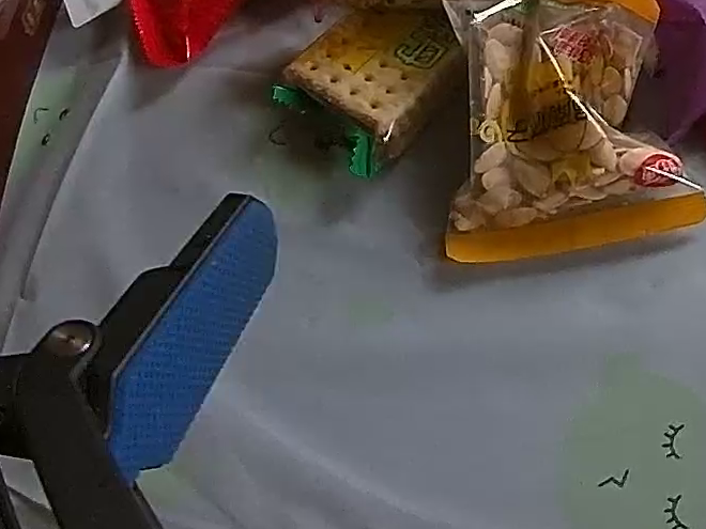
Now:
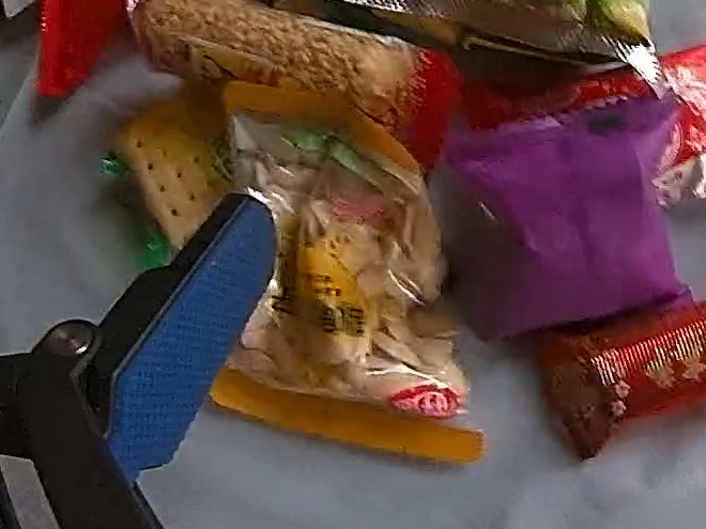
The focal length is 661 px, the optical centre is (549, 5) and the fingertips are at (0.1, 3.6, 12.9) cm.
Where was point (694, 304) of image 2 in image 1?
out of view
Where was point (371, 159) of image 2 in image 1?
[573, 3]
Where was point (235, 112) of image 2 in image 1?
out of view
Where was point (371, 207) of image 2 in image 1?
[581, 35]
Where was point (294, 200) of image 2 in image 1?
[512, 49]
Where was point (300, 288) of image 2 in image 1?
[536, 107]
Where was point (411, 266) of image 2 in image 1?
[617, 74]
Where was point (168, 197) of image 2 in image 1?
[363, 97]
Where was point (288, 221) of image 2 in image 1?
[509, 66]
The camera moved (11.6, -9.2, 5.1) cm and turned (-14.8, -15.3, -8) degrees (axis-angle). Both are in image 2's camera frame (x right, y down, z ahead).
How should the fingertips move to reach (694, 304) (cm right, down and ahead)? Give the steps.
Same point in image 1: out of view, so can't triangulate
Depth by eye: about 15.8 cm
Right of the camera: about 3.8 cm
Down from the camera: about 7.9 cm
From the fingertips = (right, down, depth) - fingertips = (3.8, 7.9, 15.8) - (0.1, 3.6, 12.9) = (3.7, 4.3, 2.9) cm
Would closing now pinch that exact spot? no
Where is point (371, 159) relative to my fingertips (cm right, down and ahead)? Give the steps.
Same point in image 1: (573, 3)
Lens distortion: small
Corrected for the turn = (573, 3) rotated by (14.8, 15.3, 8) degrees = (773, -160)
Parallax in x = 773 - 371 = 402 px
Pixels from centre = 773 - 549 = 224 px
Depth = (focal length * move right - pixels from centre * move ahead) / parallax = (661 * 11.6 - 224 * 5.1) / 402 = (7667.6 - 1142.4) / 402 = 6525.2 / 402 = 16.2 cm
Right of the camera: about -4.6 cm
Down from the camera: about 4.0 cm
From the fingertips = (right, down, depth) - fingertips = (-4.6, 4.0, 16.2) - (0.1, 3.6, 12.9) = (-4.7, 0.4, 3.3) cm
Would closing now pinch that exact spot? no
